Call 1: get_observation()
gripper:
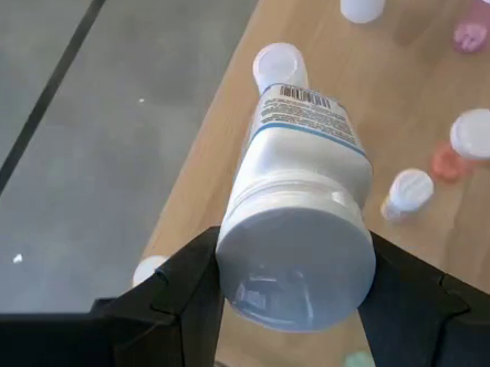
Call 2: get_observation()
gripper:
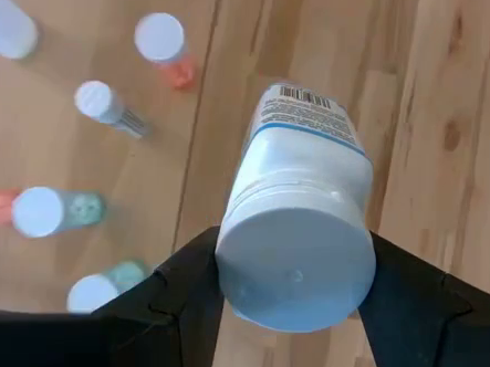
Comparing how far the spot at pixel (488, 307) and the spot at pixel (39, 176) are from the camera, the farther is the spot at pixel (39, 176).
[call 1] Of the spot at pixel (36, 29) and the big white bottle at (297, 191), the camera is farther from the spot at pixel (36, 29).
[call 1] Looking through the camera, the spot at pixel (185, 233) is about 27.0 cm away.
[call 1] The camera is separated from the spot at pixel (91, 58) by 163.0 cm.
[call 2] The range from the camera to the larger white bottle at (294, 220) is 8.0 cm.
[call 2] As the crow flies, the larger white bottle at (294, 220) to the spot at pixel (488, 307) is 3.9 cm.
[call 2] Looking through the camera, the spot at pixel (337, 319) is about 9.0 cm away.
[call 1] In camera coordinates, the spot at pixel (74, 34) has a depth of 168.5 cm.
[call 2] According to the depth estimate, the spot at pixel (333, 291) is 8.7 cm from the camera.
